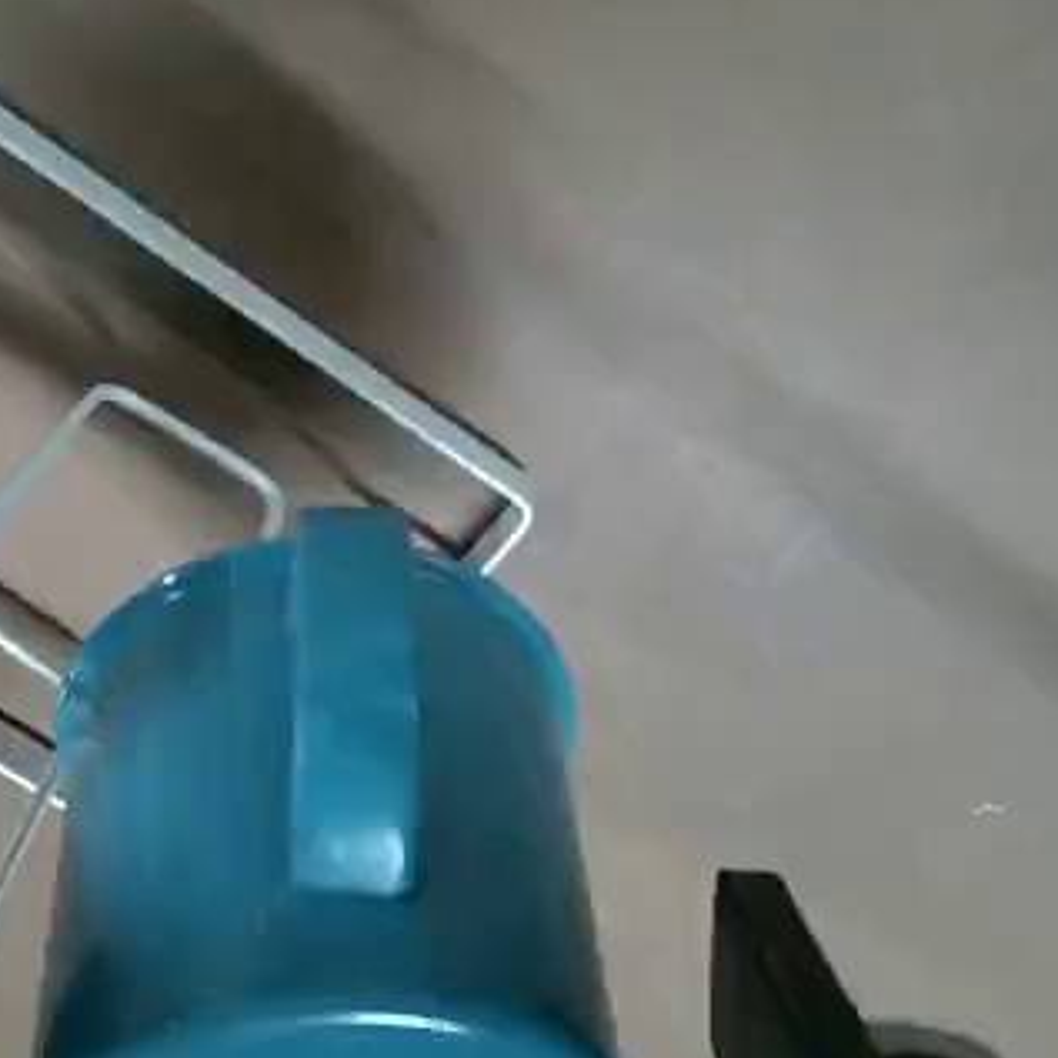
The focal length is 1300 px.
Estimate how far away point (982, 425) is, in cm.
27.4
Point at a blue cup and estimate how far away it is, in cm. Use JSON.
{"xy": [325, 1019], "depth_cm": 12.1}
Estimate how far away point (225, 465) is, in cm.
28.5
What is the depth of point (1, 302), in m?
0.270
